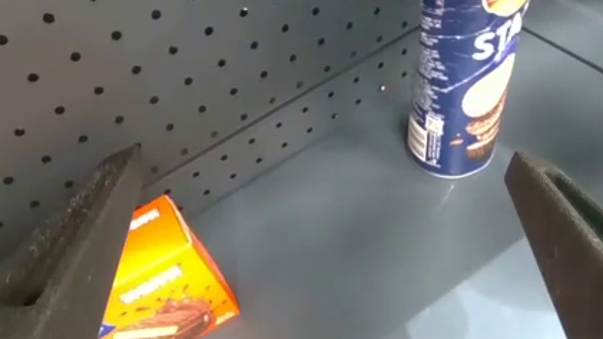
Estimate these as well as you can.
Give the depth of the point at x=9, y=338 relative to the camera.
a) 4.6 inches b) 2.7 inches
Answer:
b
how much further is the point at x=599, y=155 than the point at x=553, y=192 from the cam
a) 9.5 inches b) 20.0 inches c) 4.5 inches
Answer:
a
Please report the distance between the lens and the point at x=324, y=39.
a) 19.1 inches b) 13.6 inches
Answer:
b
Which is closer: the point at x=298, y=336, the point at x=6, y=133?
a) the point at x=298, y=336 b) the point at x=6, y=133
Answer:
b
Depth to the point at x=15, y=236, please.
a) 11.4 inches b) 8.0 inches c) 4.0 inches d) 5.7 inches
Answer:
a
